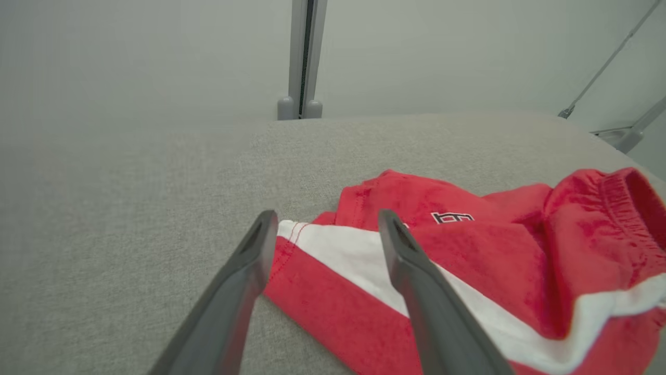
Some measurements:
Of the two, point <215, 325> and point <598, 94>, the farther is point <598, 94>.
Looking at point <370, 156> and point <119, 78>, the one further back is point <119, 78>.
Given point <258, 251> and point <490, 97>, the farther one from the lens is point <490, 97>.
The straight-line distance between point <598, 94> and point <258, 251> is 141.0 centimeters.
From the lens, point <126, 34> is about 41.8 centimeters away.
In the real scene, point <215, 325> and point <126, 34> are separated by 57.5 centimeters, point to point.
